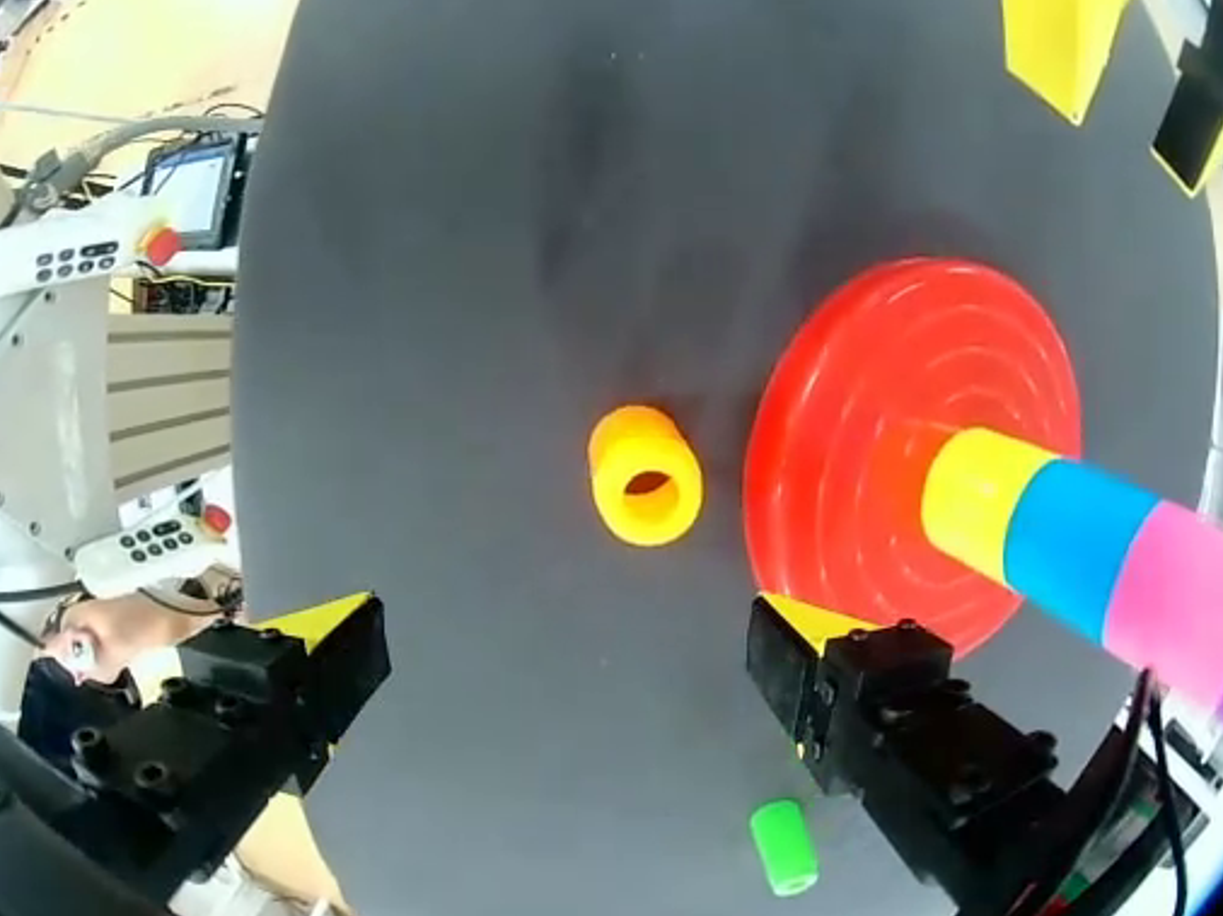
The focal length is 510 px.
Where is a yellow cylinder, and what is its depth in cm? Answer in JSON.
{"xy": [656, 450], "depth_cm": 12.1}
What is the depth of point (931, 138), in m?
0.148
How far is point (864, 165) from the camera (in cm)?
15.3
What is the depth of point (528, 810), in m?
0.207
